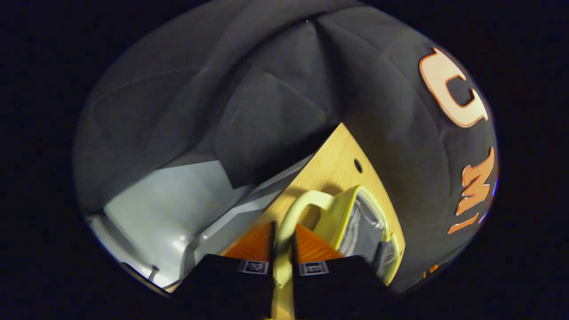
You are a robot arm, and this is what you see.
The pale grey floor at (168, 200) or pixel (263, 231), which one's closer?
Pixel (263, 231).
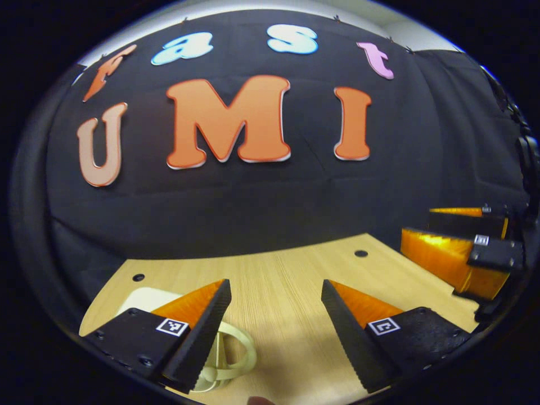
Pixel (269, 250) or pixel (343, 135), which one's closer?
Pixel (343, 135).
